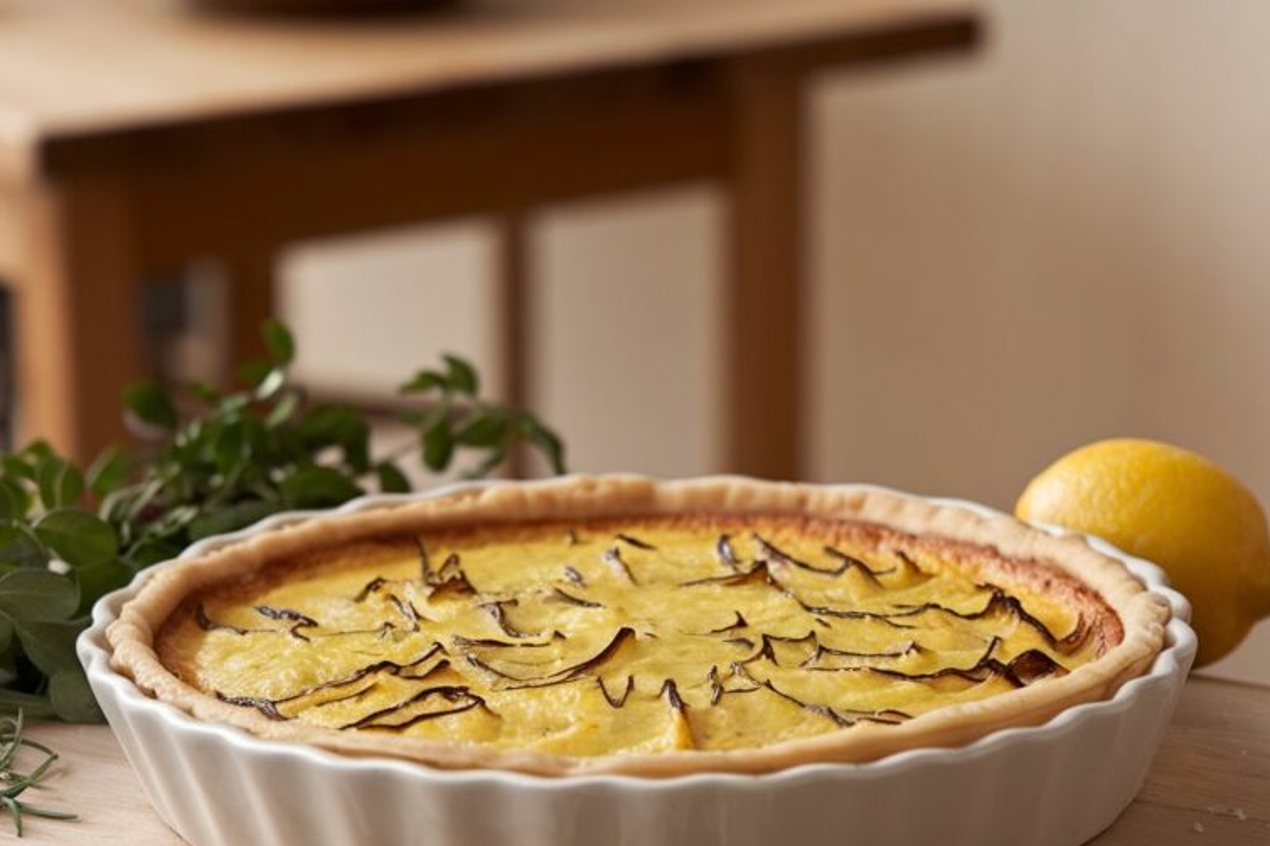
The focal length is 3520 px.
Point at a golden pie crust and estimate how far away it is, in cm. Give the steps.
Pixel: (711, 511)
Edges: (115, 624), (1168, 615)
Size in the image = √((1168 - 115)² + (624 - 615)²) = 1053 px
Actual size ≈ 28.7 cm
Distance = focal length · actual size / size in the image = 3520 · 28.7 / 1053 = 95.9 cm
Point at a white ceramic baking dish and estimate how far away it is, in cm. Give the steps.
Pixel: (640, 823)
Edges: (165, 814), (1131, 797)
Size in the image = √((1131 - 165)² + (814 - 797)²) = 966 px
Actual size ≈ 22.3 cm
Distance = focal length · actual size / size in the image = 3520 · 22.3 / 966 = 81.3 cm
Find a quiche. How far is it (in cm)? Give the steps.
Pixel: (644, 624)
Edges: (108, 632), (1169, 615)
Size in the image = √((1169 - 108)² + (632 - 615)²) = 1061 px
Actual size ≈ 27.7 cm
Distance = focal length · actual size / size in the image = 3520 · 27.7 / 1061 = 91.9 cm
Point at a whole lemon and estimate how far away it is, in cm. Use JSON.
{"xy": [1171, 528], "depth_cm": 96.2}
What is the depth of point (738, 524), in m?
1.02
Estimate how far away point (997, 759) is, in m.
0.81
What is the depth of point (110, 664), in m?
0.88
